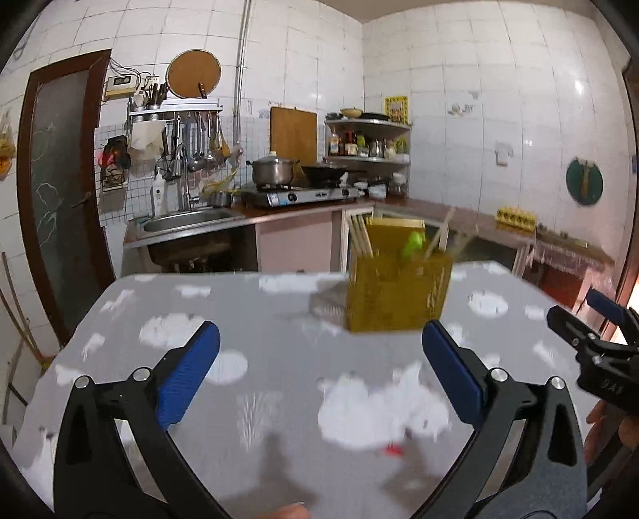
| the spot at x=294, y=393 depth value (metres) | 0.256 |
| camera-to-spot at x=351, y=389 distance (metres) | 0.264 |
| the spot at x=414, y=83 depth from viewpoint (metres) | 1.682 |
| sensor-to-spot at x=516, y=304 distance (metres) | 0.419 |
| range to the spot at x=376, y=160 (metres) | 1.875 |
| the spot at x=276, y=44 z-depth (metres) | 1.363 |
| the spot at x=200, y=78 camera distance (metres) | 1.131 |
